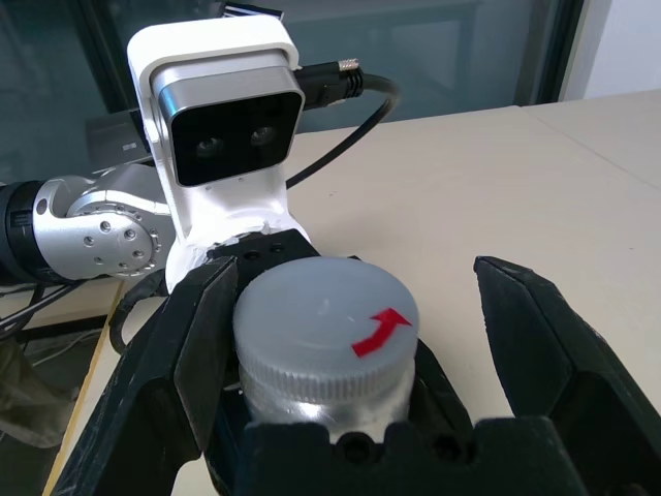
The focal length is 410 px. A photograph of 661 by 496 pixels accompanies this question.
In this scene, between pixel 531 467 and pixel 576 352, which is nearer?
pixel 531 467

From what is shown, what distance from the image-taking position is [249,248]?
0.15 m

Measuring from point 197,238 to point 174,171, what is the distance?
3.6 cm

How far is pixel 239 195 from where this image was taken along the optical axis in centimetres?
15.9

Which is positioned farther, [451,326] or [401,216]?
[401,216]

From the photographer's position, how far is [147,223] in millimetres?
197

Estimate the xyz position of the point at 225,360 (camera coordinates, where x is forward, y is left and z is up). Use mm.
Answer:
(105, 25, -29)

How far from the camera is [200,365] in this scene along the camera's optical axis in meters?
0.09

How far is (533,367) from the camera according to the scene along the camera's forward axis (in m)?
0.09

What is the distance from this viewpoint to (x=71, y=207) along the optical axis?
7.75 inches

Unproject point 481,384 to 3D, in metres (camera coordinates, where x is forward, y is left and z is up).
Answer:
(0.261, -0.101, -0.088)

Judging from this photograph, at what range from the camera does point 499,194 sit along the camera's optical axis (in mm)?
452

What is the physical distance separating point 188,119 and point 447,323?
0.826ft

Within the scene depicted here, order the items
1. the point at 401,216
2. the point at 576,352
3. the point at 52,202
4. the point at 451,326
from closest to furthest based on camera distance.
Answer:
the point at 576,352 → the point at 52,202 → the point at 451,326 → the point at 401,216

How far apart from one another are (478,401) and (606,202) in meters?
0.29

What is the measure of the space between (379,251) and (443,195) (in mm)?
129

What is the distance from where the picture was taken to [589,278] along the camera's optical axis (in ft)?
1.08

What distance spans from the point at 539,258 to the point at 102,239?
1.099 ft

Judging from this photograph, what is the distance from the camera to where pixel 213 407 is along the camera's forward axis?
3.66 inches

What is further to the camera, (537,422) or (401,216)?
(401,216)

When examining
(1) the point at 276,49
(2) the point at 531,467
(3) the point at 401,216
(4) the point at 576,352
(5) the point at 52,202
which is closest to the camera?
(2) the point at 531,467

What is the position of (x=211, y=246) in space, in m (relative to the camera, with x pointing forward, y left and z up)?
(0.155, 0.043, 0.000)
